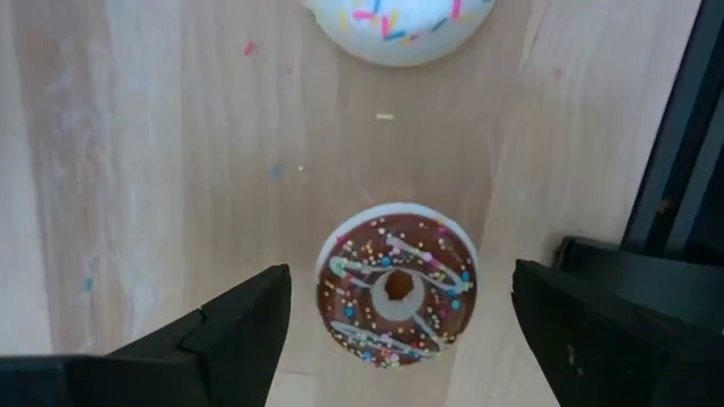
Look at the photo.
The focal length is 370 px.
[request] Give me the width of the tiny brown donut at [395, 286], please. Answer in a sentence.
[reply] The tiny brown donut at [395, 286] has a width of 1.8 inches.
